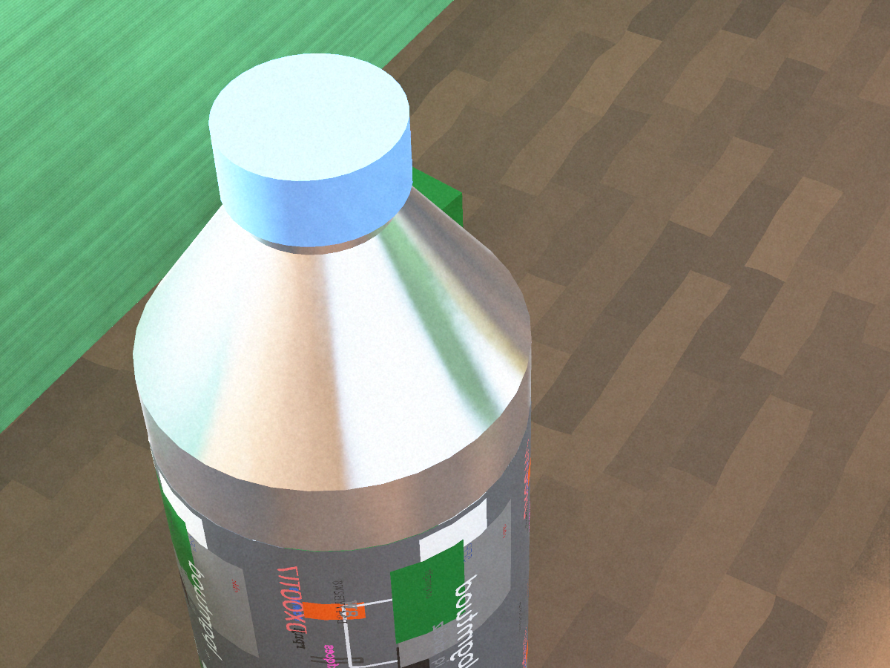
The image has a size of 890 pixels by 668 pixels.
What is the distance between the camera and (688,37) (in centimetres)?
52.8

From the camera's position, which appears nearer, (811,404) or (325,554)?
(325,554)

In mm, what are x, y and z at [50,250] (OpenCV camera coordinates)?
(-94, -20, 415)

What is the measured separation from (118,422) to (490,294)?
0.553 feet

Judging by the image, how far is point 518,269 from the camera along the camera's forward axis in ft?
1.509

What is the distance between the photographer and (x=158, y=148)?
437 mm

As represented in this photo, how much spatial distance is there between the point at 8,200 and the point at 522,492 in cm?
15.3

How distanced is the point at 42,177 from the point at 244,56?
76 millimetres

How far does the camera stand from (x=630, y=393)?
0.428 metres

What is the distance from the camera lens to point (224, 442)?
0.273 m

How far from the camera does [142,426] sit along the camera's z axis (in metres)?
0.425

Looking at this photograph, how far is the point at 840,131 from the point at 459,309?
252 millimetres

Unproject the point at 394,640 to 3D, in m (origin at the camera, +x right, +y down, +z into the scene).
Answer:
(-0.009, 0.053, 0.302)

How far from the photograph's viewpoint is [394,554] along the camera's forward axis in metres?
0.285

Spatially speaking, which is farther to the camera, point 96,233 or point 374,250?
point 96,233

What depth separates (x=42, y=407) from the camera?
431mm

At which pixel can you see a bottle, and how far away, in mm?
(339, 395), 267 mm

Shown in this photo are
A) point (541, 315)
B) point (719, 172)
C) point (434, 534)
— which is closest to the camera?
point (434, 534)
